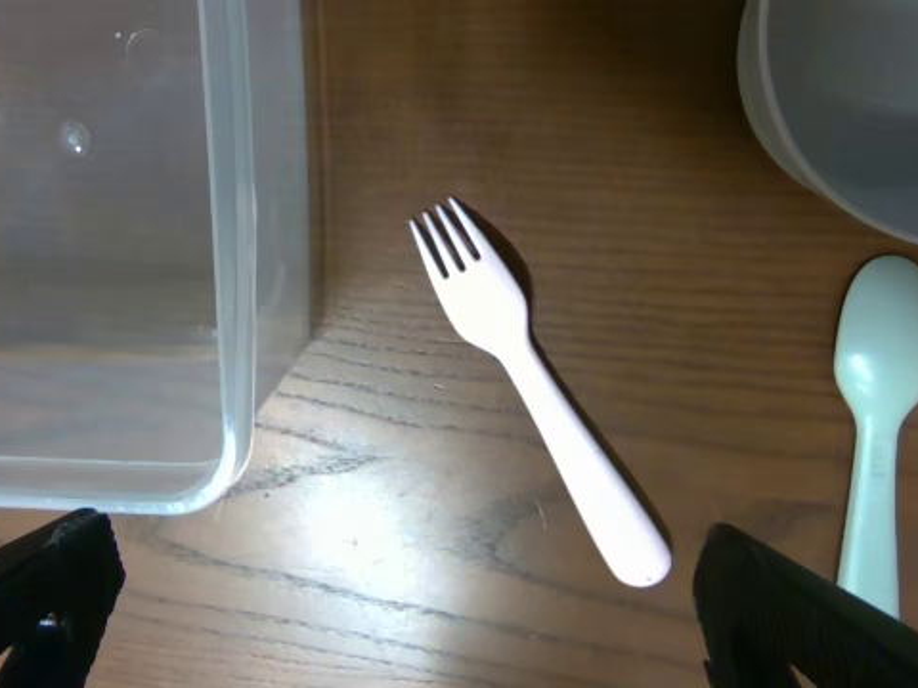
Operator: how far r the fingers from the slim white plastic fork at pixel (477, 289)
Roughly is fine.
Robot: 5 inches
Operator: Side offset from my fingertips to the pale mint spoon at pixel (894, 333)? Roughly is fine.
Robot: right by 6 inches
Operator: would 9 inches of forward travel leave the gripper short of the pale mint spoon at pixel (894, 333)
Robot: nope
